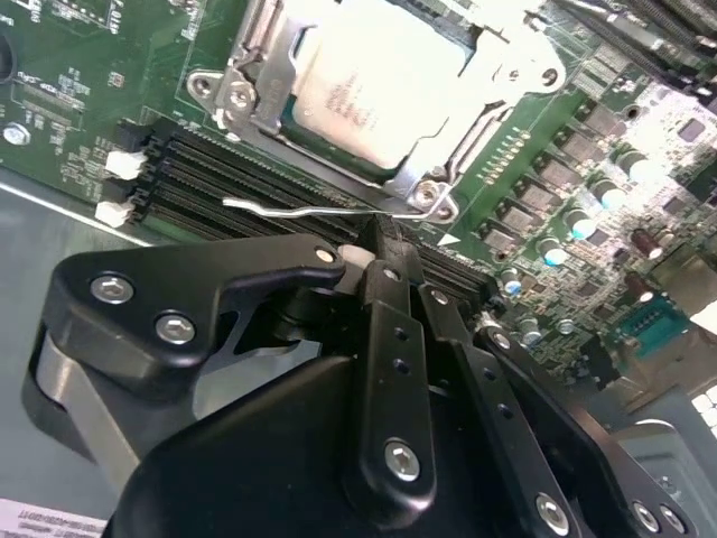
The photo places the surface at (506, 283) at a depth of 177 millimeters.
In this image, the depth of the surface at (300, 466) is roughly 62 millimeters.
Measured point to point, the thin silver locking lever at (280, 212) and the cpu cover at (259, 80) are 48 millimeters apart.
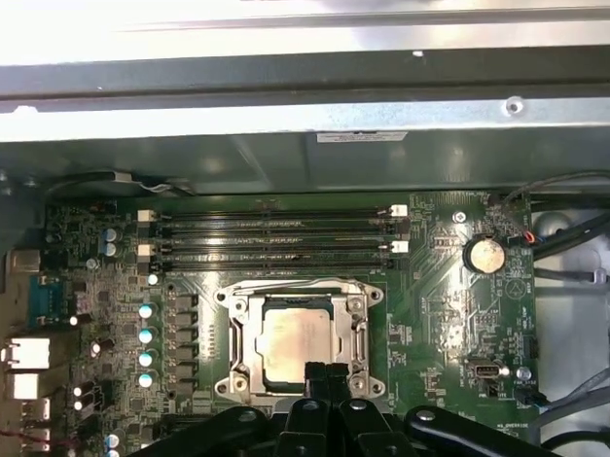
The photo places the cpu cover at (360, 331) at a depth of 227 millimeters.
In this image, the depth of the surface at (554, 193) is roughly 249 millimeters.
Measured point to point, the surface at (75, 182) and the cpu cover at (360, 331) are 171 millimeters apart.
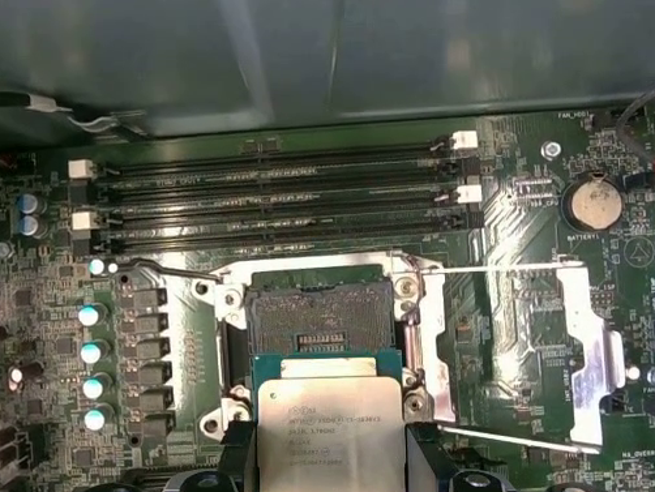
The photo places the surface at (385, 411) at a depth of 155 millimeters.
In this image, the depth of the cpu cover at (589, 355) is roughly 168 millimeters.
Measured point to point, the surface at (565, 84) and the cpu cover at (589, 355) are 97 millimeters apart.
